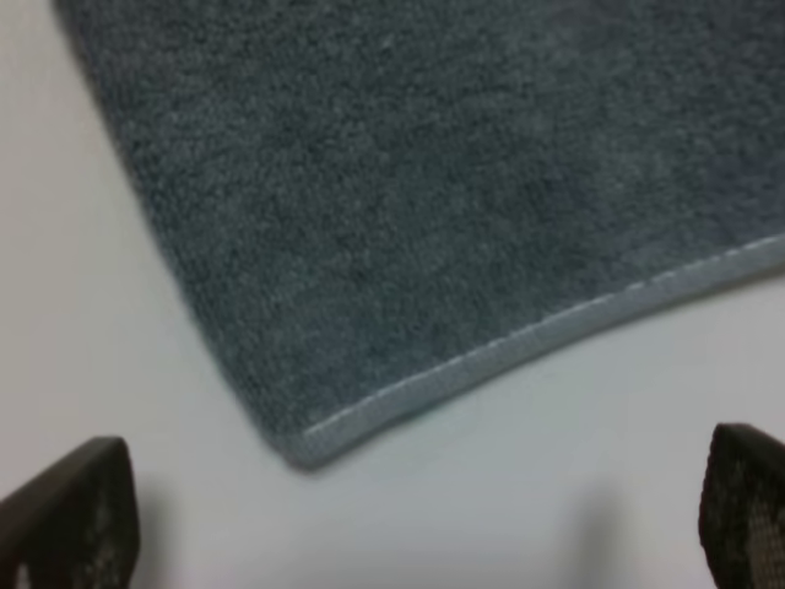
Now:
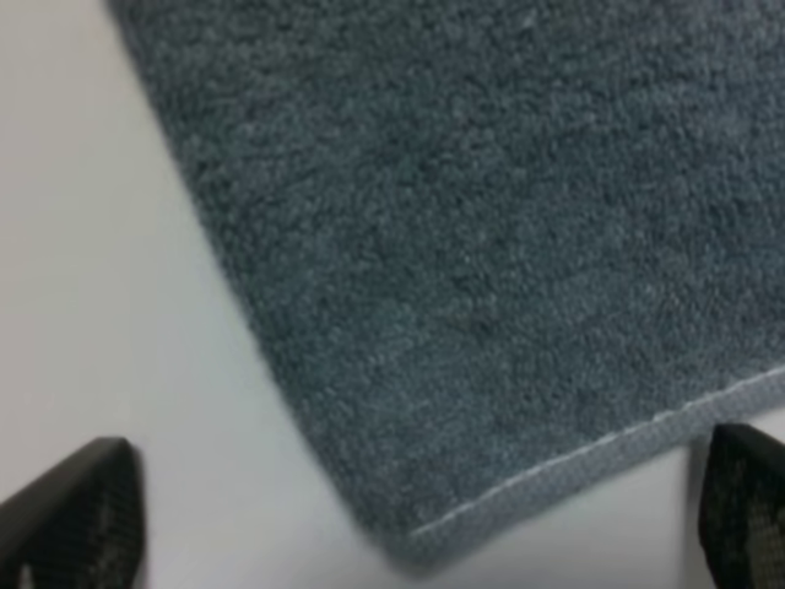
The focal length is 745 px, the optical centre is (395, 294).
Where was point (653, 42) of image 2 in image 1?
[479, 61]
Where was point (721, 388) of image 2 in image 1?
[539, 321]
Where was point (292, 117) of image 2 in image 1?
[208, 109]
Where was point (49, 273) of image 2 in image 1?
[8, 231]
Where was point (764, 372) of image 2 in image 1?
[570, 308]
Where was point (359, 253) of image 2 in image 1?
[262, 215]
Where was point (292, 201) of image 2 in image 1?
[208, 174]
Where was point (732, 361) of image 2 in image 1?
[546, 300]
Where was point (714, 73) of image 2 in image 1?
[525, 84]
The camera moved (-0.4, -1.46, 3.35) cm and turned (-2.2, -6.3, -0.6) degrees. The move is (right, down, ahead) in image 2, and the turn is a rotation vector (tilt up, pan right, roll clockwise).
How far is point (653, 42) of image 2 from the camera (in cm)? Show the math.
Same point in image 1: (479, 61)
Lens distortion: small
Corrected for the turn = (479, 61) rotated by (2.2, 6.3, 0.6) degrees = (568, 26)
Parallax in x = 568 - 653 = -85 px
Pixels from centre = 568 - 395 = 173 px
Depth = (focal length * move right - pixels from centre * move ahead) / parallax = (745 * (-0.4) - 173 * 3.35) / (-85) = (-298 - 579.55) / (-85) = -877.55 / (-85) = 10.3 cm
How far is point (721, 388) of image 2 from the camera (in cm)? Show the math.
Same point in image 1: (539, 321)
Lens distortion: small
Corrected for the turn = (539, 321) rotated by (2.2, 6.3, 0.6) degrees = (626, 295)
Parallax in x = 626 - 721 = -95 px
Pixels from centre = 626 - 395 = 231 px
Depth = (focal length * move right - pixels from centre * move ahead) / parallax = (745 * (-0.4) - 231 * 3.35) / (-95) = (-298 - 773.85) / (-95) = -1071.85 / (-95) = 11.3 cm
